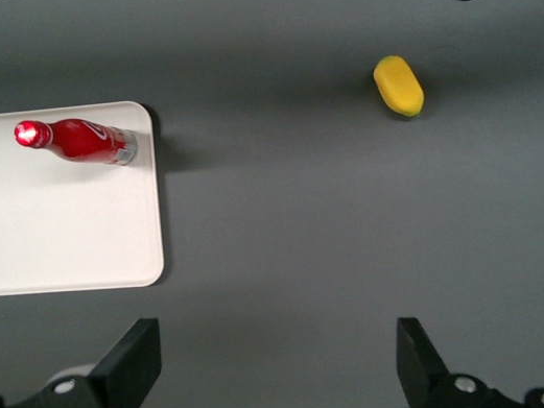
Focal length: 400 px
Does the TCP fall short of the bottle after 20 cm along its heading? yes
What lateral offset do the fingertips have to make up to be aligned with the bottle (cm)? left by 24.6
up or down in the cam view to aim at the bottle up
